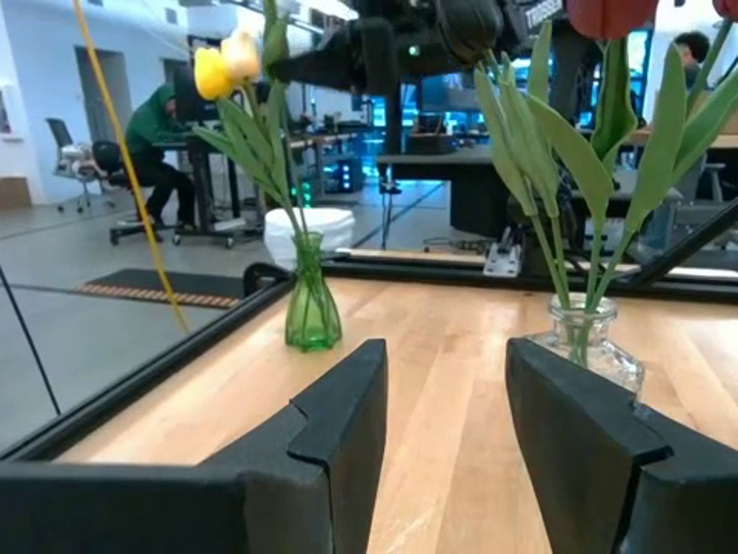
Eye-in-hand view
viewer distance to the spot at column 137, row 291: 3.51 m
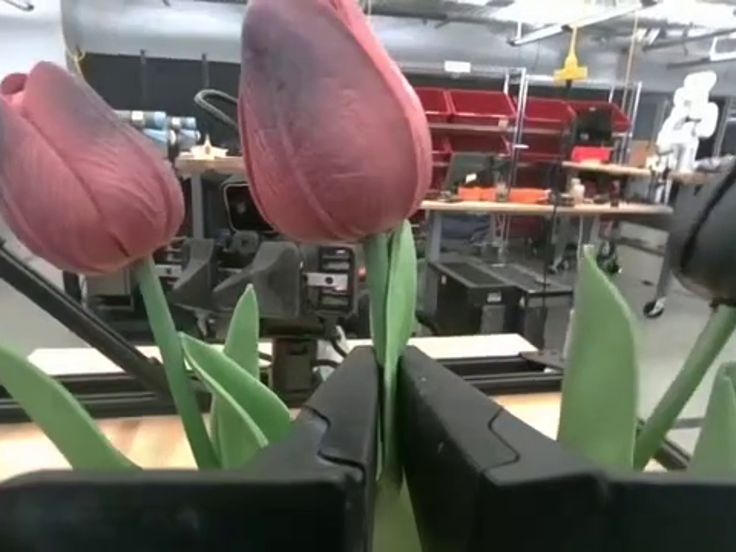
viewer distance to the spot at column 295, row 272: 0.38 m
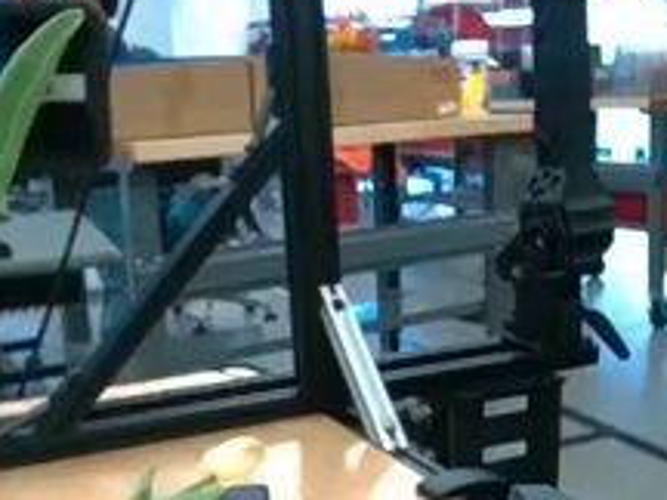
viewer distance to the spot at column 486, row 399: 0.89 m
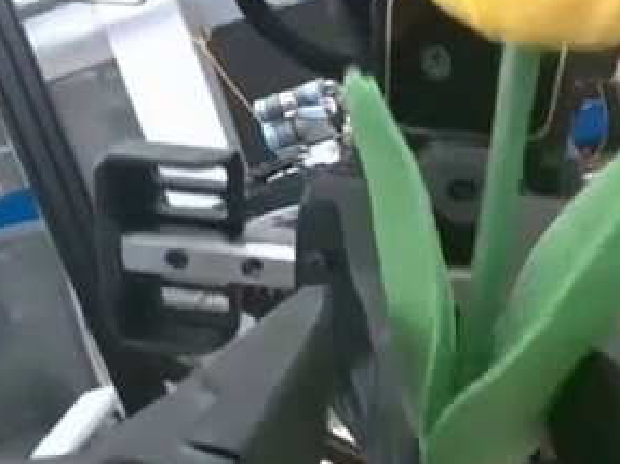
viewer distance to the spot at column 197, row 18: 4.64 m
